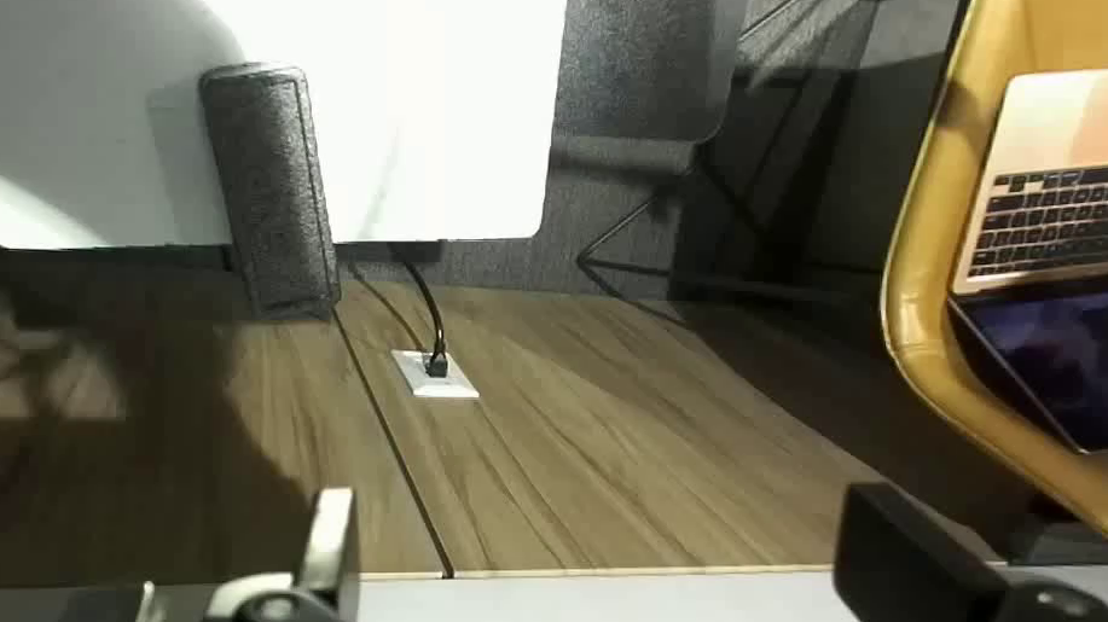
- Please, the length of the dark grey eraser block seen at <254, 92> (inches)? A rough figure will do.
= 5
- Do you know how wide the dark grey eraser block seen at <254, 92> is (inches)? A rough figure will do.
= 2
